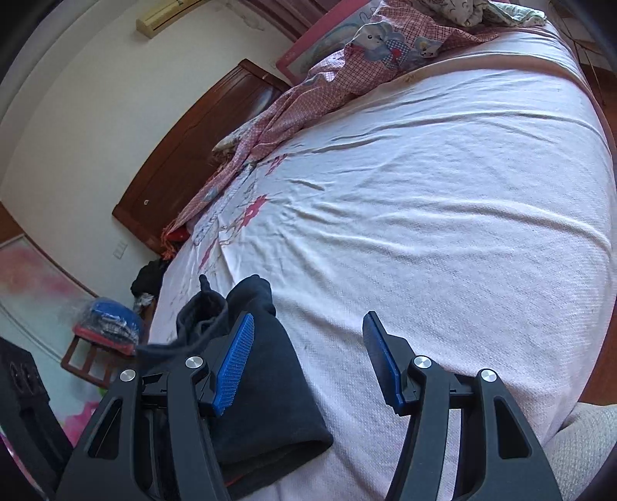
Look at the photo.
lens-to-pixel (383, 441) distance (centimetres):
10.7
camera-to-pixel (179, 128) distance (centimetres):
150.8
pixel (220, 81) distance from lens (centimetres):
151.8
